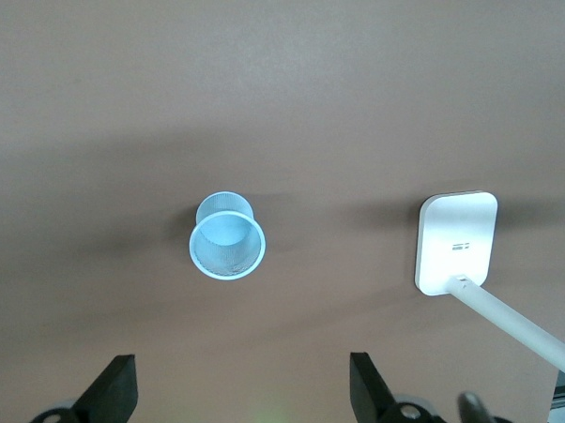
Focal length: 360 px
How far to go forward till I'm level with the pale blue cup at column 228, row 246? In metres, please.
0.364
What lateral correction lines the TCP up with the pale blue cup at column 228, row 246? In metres, please.
left by 0.041
